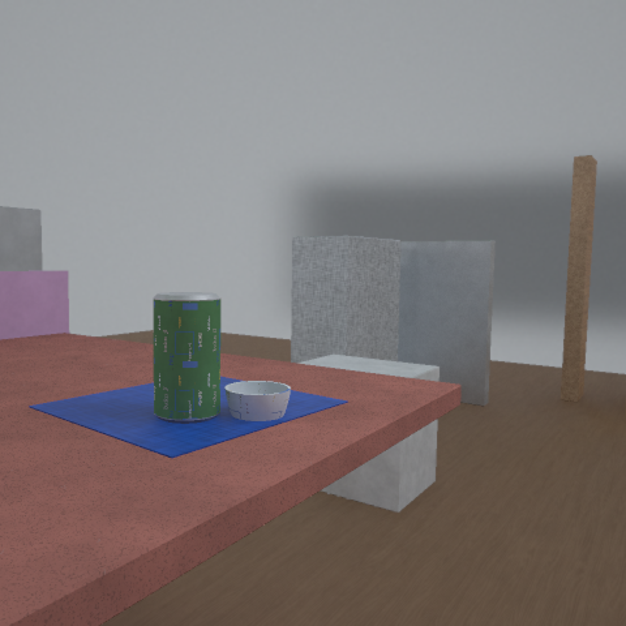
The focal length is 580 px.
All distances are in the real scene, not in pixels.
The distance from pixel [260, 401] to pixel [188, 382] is 7.1 cm.
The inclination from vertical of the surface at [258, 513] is 0°.
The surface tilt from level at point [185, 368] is 90°.
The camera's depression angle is 5°.
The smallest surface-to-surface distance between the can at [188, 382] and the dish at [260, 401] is 0.5 cm.
